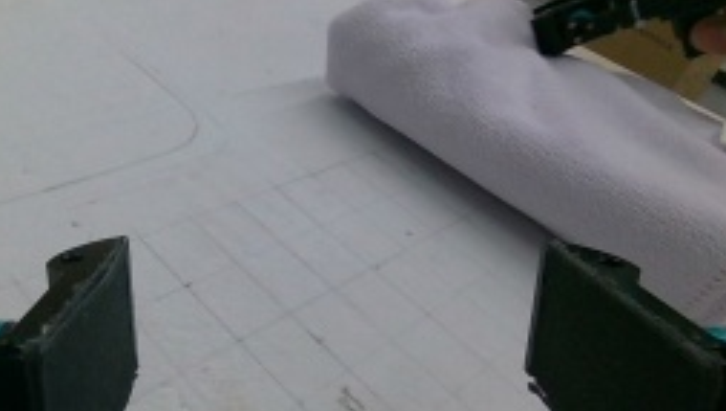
> Estimate the camera's range to the towel at (558, 122). Report lengths in centimeters.
25.3 centimetres
> Tell me how far into the scene the spot at pixel (517, 21) sits, measured from the camera. Report lengths in centimeters.
34.4 centimetres
> Now find how far the spot at pixel (517, 21) is from the towel at (558, 122). Report lengths in centimeters.
11.1 centimetres
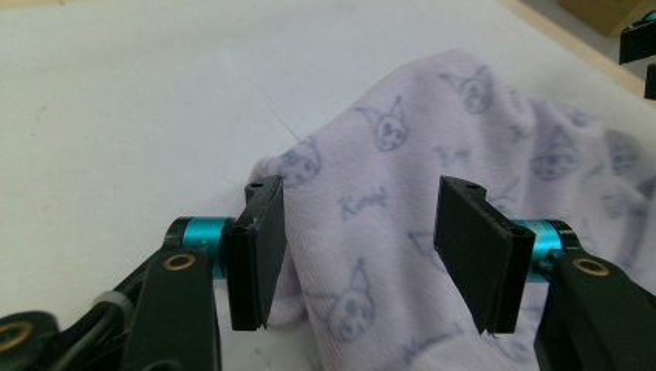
> Estimate the camera's range to the cloth at (387, 176). Report lengths in centimeters.
15.5 centimetres
> Tell me how far into the scene the spot at pixel (403, 45) sits, measured from the camera. Report lengths in centimeters.
29.4 centimetres
> Now find how far the cloth at (387, 176) is from the spot at pixel (2, 212). Report lengths in centimeters.
16.7 centimetres
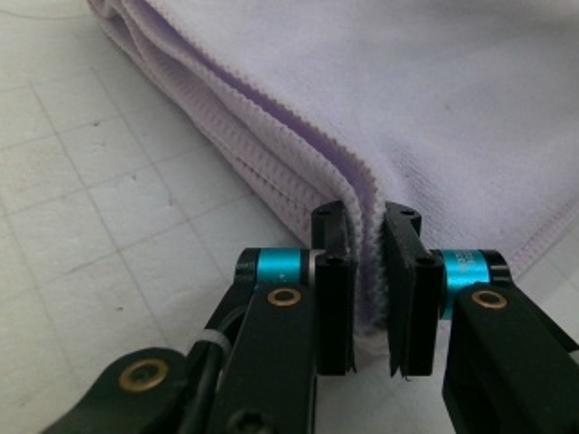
> Estimate the camera's range to the spot at pixel (359, 188). Report lengths in centimeters.
9.7 centimetres
> Tell me how far into the scene the spot at pixel (228, 103) sits, measured from the camera. Report lengths in centimeters.
10.8 centimetres
> Now find how far the spot at pixel (411, 100) is from the towel at (484, 109). Report lengths in centimeters.
3.6 centimetres
